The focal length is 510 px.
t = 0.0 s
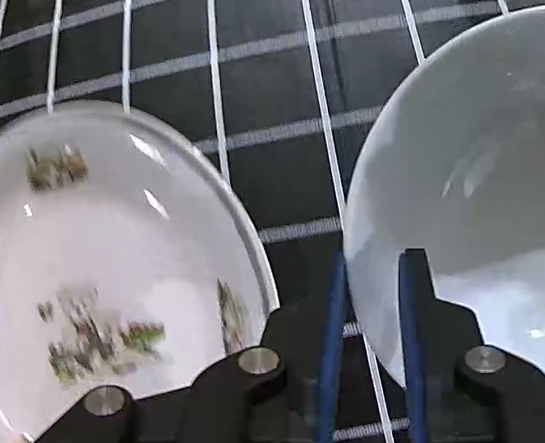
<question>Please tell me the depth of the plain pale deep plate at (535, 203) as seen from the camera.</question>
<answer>About 0.143 m from the camera.</answer>
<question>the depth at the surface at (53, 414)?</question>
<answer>Estimated at 0.217 m.</answer>
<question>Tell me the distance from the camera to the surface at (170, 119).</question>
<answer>I'd say 0.247 m.</answer>
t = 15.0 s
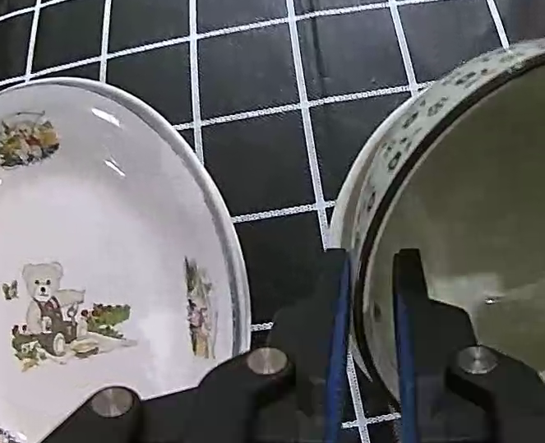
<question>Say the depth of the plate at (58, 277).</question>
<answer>Approximately 0.204 m.</answer>
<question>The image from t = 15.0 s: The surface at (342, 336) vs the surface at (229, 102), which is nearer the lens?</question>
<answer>The surface at (342, 336), it seems.</answer>
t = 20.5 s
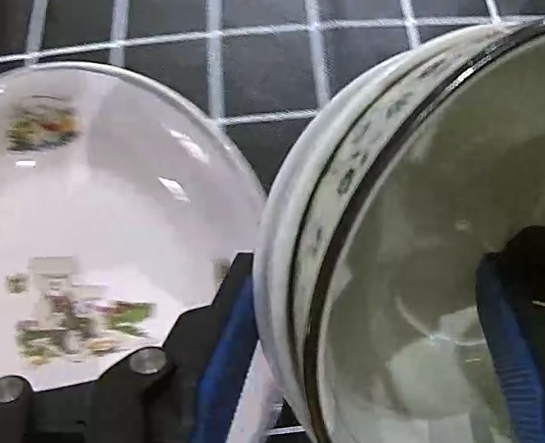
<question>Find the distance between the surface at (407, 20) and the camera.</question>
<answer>That's 0.242 m.</answer>
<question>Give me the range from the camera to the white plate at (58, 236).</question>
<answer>Approximately 0.200 m.</answer>
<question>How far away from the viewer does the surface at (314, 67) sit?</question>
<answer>I'd estimate 0.237 m.</answer>
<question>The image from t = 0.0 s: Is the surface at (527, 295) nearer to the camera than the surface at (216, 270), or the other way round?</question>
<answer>The surface at (527, 295).</answer>
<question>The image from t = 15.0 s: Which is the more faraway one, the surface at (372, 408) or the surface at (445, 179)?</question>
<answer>The surface at (372, 408) is more distant.</answer>
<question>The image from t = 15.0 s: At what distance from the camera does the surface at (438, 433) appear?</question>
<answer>Around 0.066 m.</answer>
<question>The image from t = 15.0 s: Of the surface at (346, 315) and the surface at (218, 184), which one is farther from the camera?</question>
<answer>The more distant is the surface at (218, 184).</answer>
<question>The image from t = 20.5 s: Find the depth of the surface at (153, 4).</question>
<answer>Depth: 0.244 m.</answer>
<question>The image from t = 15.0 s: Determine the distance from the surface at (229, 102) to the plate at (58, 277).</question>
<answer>~0.112 m</answer>
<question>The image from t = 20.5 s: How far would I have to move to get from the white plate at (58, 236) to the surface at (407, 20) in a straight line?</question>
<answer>The distance is about 0.201 m.</answer>
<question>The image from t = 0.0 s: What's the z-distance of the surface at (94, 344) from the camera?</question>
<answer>The camera is 0.213 m from the surface at (94, 344).</answer>
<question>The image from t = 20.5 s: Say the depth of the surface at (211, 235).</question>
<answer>Roughly 0.194 m.</answer>
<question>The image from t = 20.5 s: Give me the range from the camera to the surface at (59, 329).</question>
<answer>About 0.194 m from the camera.</answer>
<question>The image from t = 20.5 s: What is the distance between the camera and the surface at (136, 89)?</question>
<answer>Looks like 0.189 m.</answer>
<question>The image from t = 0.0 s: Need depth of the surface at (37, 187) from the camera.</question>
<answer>Roughly 0.223 m from the viewpoint.</answer>
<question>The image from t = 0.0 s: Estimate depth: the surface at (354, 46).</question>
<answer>Its depth is about 0.234 m.</answer>
